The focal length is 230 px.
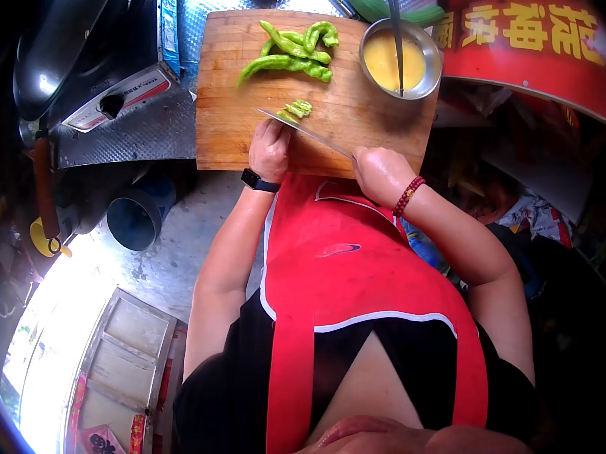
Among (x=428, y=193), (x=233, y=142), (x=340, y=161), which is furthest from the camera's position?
(x=340, y=161)

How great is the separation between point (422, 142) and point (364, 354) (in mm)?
436

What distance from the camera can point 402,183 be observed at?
0.28 meters

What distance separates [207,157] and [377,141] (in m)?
0.34

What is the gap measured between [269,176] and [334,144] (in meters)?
0.15

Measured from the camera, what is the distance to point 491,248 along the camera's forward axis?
0.24m

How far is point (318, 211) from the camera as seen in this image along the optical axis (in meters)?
0.46

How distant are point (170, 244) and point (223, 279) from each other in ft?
4.22

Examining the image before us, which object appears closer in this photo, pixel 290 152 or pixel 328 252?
pixel 328 252

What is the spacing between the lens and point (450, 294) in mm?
200

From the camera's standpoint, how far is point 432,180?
1.46 metres

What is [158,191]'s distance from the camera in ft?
3.41

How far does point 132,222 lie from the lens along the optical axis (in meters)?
0.97

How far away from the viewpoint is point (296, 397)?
5.67 inches

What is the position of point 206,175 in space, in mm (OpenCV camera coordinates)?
(-536, -286, 1182)

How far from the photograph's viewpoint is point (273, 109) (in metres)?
0.38

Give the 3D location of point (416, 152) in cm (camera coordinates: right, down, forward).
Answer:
(24.7, -16.4, 44.5)

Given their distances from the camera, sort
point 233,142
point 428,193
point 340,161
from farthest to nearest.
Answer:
point 340,161, point 233,142, point 428,193

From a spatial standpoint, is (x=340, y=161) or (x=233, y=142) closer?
(x=233, y=142)

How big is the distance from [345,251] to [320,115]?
0.27m

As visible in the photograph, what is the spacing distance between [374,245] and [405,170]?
116mm

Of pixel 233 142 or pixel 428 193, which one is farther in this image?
pixel 233 142

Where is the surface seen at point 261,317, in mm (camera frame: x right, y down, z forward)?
(-42, 89, 214)
